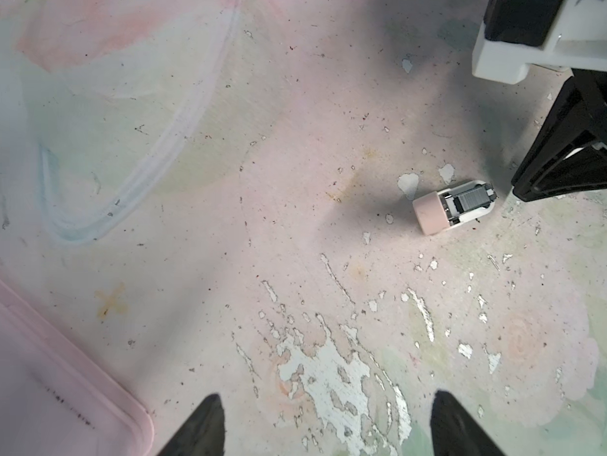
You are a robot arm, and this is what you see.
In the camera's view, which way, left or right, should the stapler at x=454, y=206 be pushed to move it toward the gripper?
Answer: left
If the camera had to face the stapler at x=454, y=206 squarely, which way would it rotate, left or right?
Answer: right
